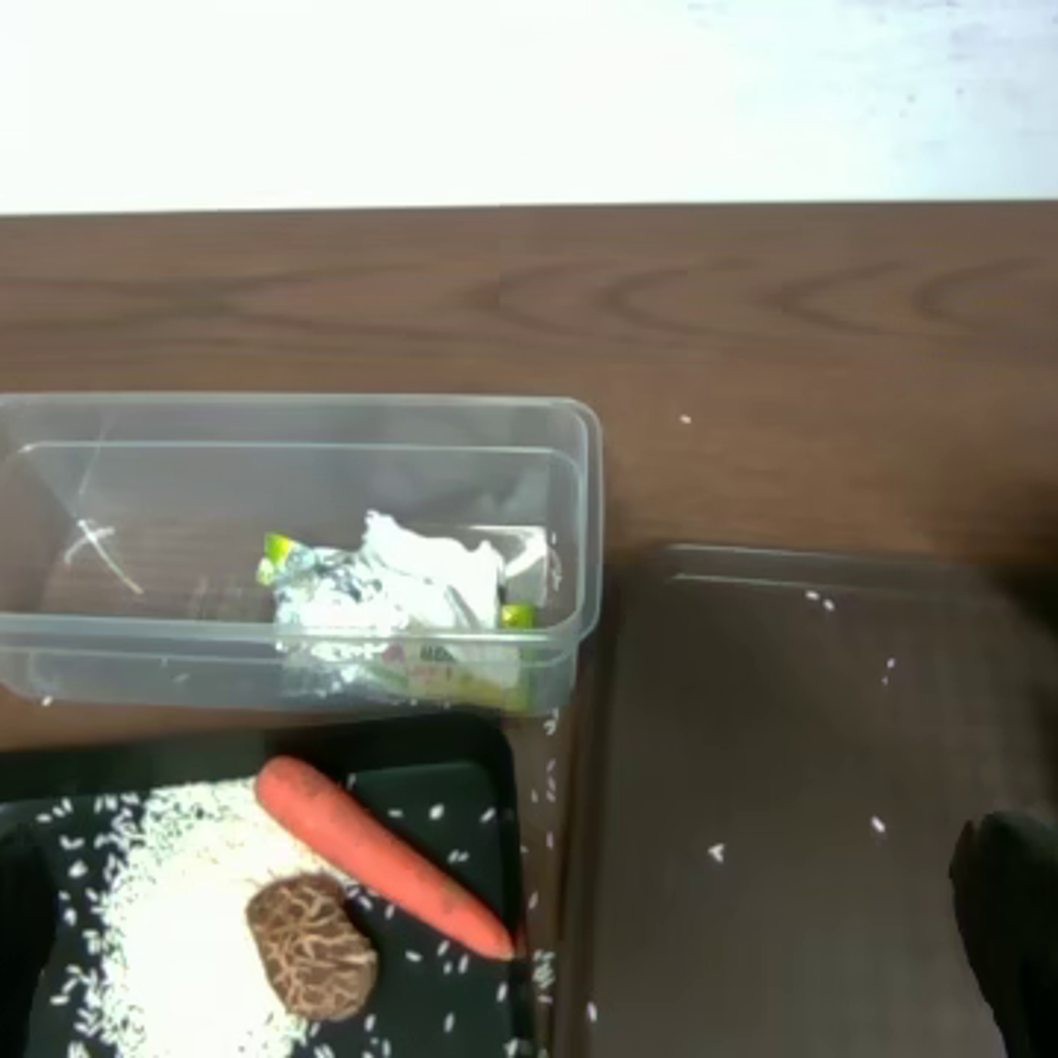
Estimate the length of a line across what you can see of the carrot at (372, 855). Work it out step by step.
True size ≈ 13.4 cm
Edge pixels: (263, 768), (501, 959)
Apparent size = √((501 − 263)² + (959 − 768)²) = 305 px
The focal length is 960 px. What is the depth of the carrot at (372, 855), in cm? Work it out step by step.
Depth = focal length × true size / apparent size = 960 × 13.4 / 305 = 42.2 cm
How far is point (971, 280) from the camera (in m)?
0.629
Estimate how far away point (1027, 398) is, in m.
0.571
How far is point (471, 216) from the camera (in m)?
0.696
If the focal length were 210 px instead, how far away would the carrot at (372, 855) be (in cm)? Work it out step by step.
Depth = focal length × true size / apparent size = 210 × 13.4 / 305 = 9.2 cm
